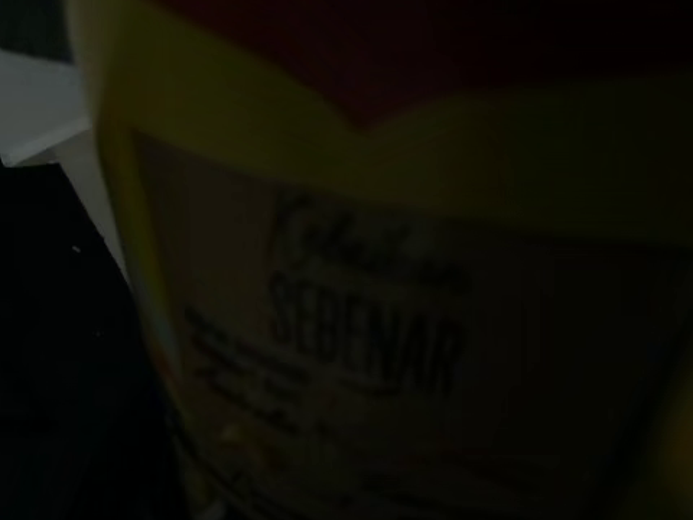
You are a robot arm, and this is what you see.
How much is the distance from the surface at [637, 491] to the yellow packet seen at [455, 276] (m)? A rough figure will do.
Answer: 0.04 m
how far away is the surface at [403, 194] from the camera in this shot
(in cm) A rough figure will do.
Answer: 5 cm
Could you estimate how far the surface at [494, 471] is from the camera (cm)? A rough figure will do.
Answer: 7 cm
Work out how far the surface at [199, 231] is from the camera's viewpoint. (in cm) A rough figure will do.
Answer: 6 cm
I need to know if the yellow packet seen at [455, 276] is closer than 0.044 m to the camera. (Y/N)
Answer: N
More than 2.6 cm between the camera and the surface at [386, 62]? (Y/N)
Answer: Y
